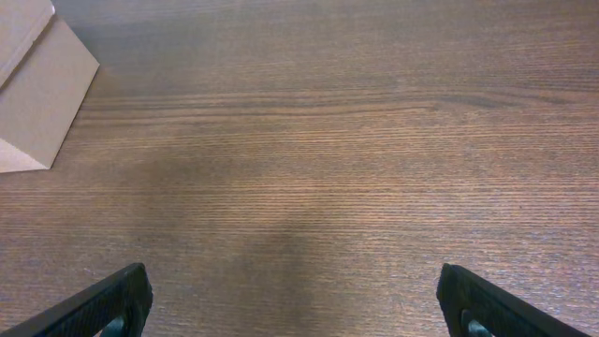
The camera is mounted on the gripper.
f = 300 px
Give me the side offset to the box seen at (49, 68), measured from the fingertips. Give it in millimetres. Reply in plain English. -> The side-to-side move that centers the gripper on the box seen at (49, 68) is 215 mm left.
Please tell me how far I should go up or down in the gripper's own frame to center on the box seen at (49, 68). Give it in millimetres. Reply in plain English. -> The TCP, moving up or down in the gripper's frame to center on the box seen at (49, 68), needs to go 41 mm up.
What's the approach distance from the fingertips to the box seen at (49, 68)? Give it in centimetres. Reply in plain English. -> The axial distance from the jaws to the box seen at (49, 68) is 19.8 cm.
